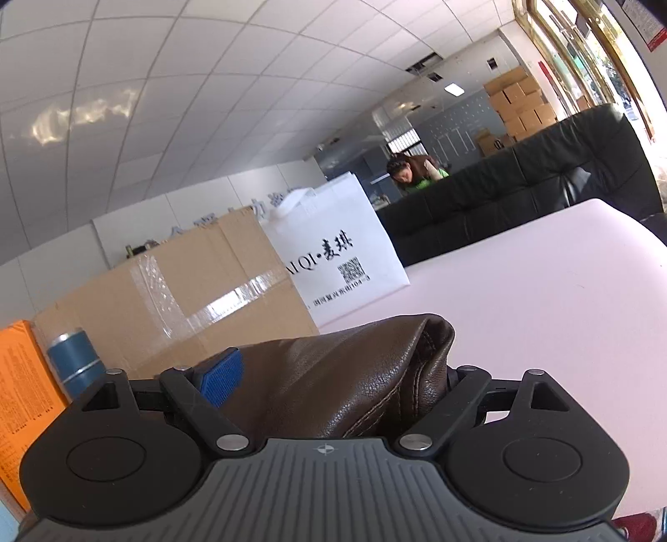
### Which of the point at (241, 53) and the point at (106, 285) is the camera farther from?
Farther: the point at (241, 53)

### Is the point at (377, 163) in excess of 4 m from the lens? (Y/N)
Y

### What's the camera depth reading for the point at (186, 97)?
The point at (186, 97) sits about 2.31 m away.

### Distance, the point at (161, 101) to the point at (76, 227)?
They're about 2.26 m apart.

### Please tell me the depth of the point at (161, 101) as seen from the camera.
I'd say 2.14 m.

